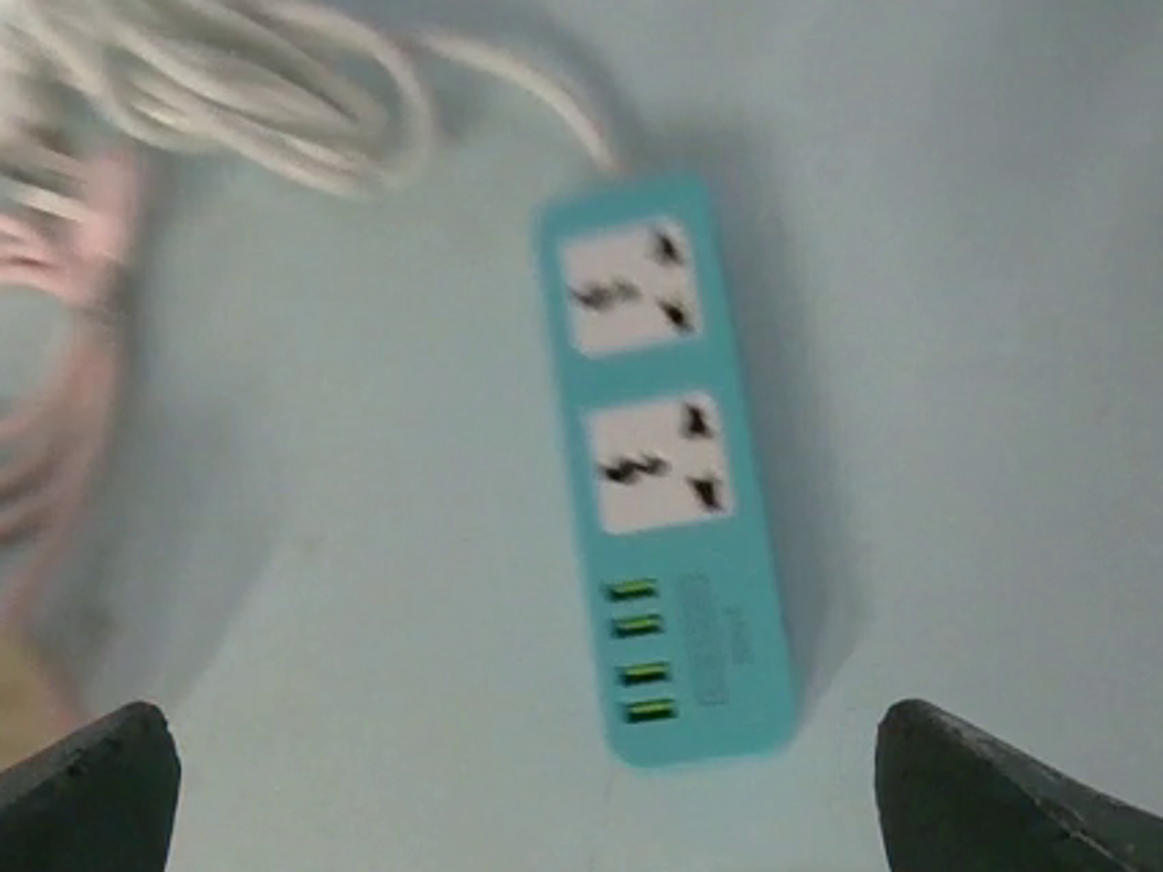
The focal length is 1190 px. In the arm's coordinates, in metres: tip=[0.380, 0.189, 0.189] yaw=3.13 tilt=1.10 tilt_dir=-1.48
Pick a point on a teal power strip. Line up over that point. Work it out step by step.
Teal power strip: pixel (698, 689)
Going straight down, the gripper lands at: (651, 773)
Error right in the picture ≈ 0.012 m
Error up in the picture ≈ 0.021 m
Picture right, in the arm's axes = (cos(yaw), sin(yaw)) = (cos(3.13), sin(3.13)) = (-1.000, 0.012)
Picture up, in the arm's axes = (-sin(yaw), cos(yaw)) = (-0.012, -1.000)
Move = error right × picture right + error up × picture up = 0.012 × (-1.000, 0.012) + 0.021 × (-0.012, -1.000) = (-0.012, -0.021) m
New position = tip + move = (0.380, 0.189) + (-0.012, -0.021) = (0.368, 0.168) m
Distance to move = √((-0.012)² + (-0.021)²) = 0.024 m
Lined up already (within 0.02 m)? 0.024 ≥ 0.02, so no
